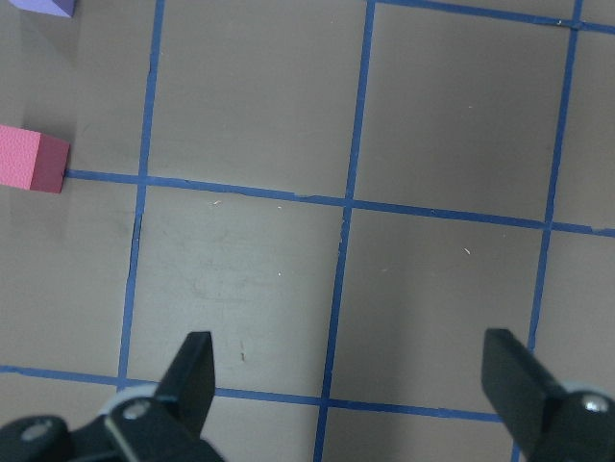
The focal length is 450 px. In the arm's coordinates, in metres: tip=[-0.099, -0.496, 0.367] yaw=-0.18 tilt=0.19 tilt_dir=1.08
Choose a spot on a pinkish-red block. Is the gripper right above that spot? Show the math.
Pinkish-red block: pixel (34, 158)
Where the gripper would land: (314, 256)
Error right in the image ≈ -0.285 m
Error up in the image ≈ 0.110 m
Image right, in the arm's axes = (cos(yaw), sin(yaw)) = (cos(-0.18), sin(-0.18)) = (0.984, -0.179)
Image up, in the arm's axes = (-sin(yaw), cos(yaw)) = (0.179, 0.984)
Move = error right × image right + error up × image up = -0.285 × (0.984, -0.179) + 0.110 × (0.179, 0.984) = (-0.261, 0.159) m
Goal = tip + move = (-0.099, -0.496) + (-0.261, 0.159) = (-0.360, -0.337) m
Length of the move = √((-0.261)² + 0.159²) = 0.306 m
Lined up (within 0.02 m)? 0.306 ≥ 0.02, so no
